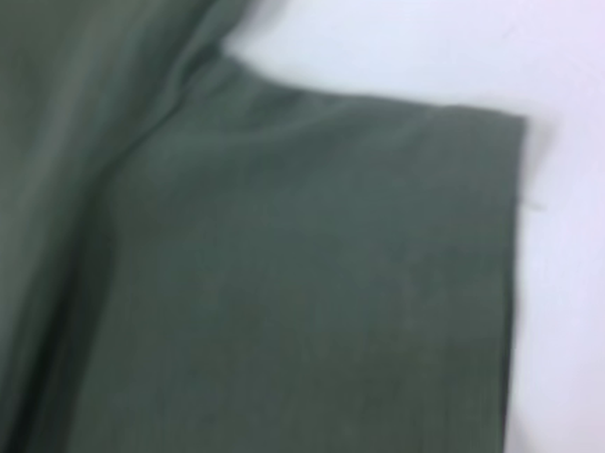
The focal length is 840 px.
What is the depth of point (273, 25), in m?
0.257
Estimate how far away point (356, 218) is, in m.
0.242
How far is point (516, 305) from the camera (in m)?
0.232
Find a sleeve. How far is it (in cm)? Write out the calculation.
Position in the image: (281, 399)
Edge pixels: (66, 333), (506, 365)
Apparent size = √((506 - 66)² + (365 - 333)²) = 441 px
True size ≈ 12.2 cm
Depth = focal length · true size / apparent size = 840 · 12.2 / 441 = 23.2 cm
